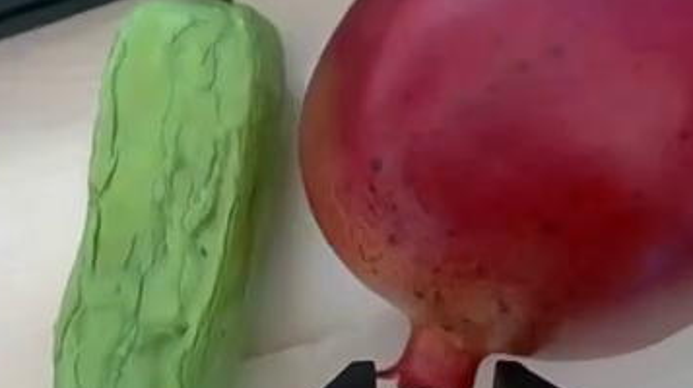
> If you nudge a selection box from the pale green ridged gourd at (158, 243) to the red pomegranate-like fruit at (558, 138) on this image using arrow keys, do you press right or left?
right
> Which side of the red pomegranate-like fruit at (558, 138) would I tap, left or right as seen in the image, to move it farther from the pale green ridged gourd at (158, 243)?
left
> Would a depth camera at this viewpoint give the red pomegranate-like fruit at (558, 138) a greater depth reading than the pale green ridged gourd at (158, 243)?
no
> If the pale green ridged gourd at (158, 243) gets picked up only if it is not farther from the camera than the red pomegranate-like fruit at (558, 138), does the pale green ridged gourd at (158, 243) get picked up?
no
